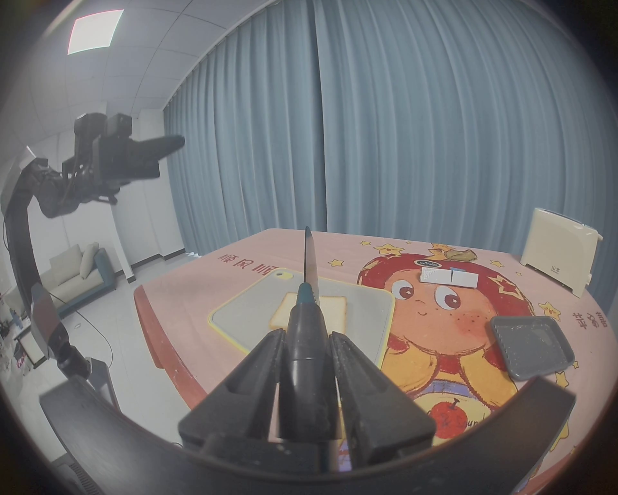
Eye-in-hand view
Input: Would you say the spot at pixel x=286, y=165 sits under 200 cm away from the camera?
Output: yep
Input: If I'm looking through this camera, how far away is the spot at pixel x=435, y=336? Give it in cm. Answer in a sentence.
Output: The estimated depth of the spot at pixel x=435, y=336 from the camera is 16.6 cm.
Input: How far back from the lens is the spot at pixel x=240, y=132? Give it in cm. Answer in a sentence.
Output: In camera coordinates, the spot at pixel x=240, y=132 has a depth of 126.1 cm.
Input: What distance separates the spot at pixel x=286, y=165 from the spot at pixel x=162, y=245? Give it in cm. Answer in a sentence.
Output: The segment joining the spot at pixel x=286, y=165 and the spot at pixel x=162, y=245 has a length of 298.8 cm.
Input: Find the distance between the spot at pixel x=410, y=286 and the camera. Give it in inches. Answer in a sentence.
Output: The z-distance from the camera to the spot at pixel x=410, y=286 is 10.7 in.
